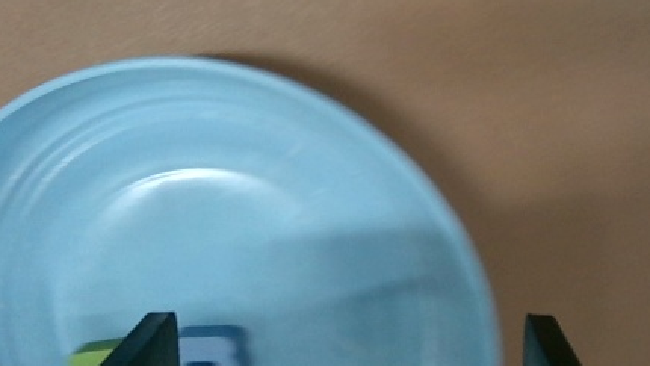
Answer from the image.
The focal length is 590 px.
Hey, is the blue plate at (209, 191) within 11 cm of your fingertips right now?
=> yep
